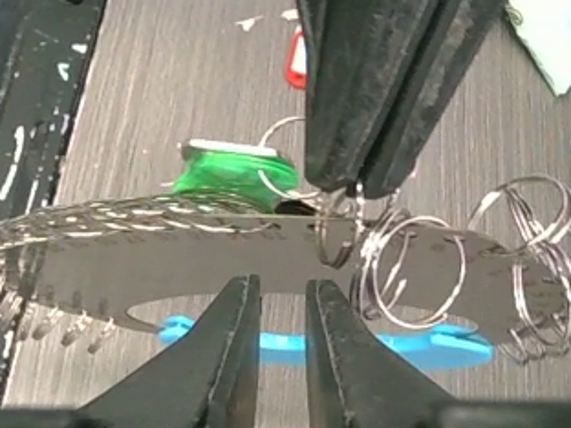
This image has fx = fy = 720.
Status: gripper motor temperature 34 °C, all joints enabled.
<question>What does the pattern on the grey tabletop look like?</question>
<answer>It has fine streaks running along it, like wood grain.</answer>
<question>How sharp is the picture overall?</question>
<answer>Somewhat soft and grainy</answer>
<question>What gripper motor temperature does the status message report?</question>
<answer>The status message reports a gripper motor temperature of 34 °C.</answer>
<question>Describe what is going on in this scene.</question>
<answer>Dark gripper fingers reach in from the top and bottom of the view, over a flat metal ring with many loops of wire attached to it. A green object, a blue curved piece and a small red tag lie on or near a grey streaked surface. Some of the wire loops are right by the tips of the upper fingers.</answer>
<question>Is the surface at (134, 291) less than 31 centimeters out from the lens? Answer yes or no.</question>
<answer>Yes</answer>
